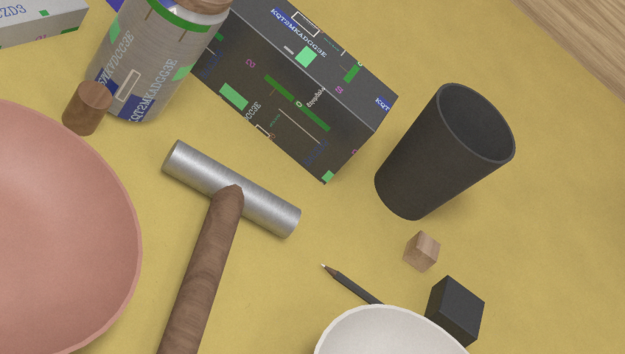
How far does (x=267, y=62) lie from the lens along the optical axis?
27.95 inches

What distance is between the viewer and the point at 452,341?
648 millimetres

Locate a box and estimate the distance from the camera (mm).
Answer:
(294, 84), 711 mm

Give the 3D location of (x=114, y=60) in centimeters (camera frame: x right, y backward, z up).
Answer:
(-14.3, -63.1, 8.5)

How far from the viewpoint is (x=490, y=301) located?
31.00 inches

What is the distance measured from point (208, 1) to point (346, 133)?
18.3 centimetres

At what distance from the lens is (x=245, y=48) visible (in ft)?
2.332

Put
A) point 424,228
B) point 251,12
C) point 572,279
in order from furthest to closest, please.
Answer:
point 572,279 → point 424,228 → point 251,12

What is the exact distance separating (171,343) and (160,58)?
20.2 cm

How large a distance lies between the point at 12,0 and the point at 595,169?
2.300 ft

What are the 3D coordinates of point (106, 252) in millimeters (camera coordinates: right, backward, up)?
(-133, -565, -49)

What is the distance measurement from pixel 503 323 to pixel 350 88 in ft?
0.830

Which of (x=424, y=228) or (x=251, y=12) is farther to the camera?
(x=424, y=228)

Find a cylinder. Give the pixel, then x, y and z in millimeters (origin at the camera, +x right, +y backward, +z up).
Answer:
(87, 108), at (-159, -615, 49)

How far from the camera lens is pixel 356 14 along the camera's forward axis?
0.954m

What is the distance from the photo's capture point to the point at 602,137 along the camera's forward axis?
3.638 feet

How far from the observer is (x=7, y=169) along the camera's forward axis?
1.884 feet

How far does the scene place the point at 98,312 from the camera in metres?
0.529

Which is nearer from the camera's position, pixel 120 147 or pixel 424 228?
pixel 120 147
